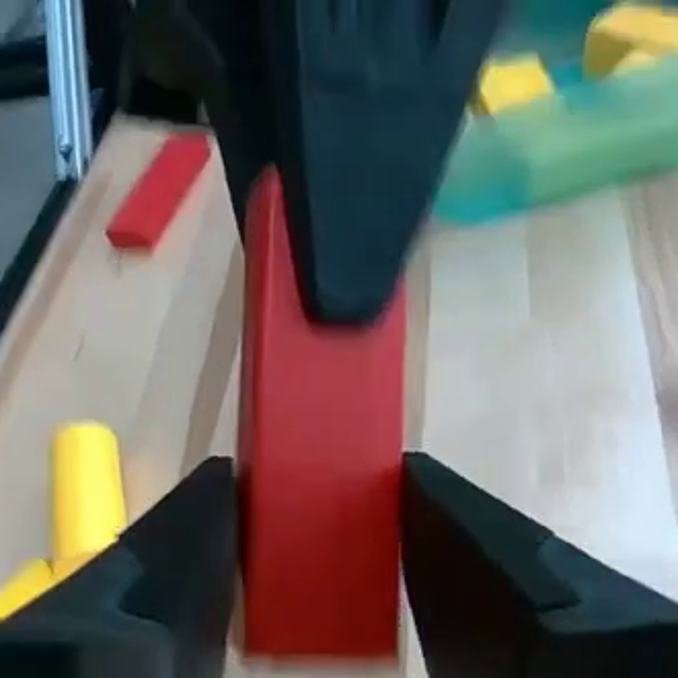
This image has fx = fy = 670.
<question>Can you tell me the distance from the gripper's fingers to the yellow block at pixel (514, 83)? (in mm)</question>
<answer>Roughly 333 mm.</answer>
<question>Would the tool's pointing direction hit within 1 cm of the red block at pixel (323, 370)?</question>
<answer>no</answer>
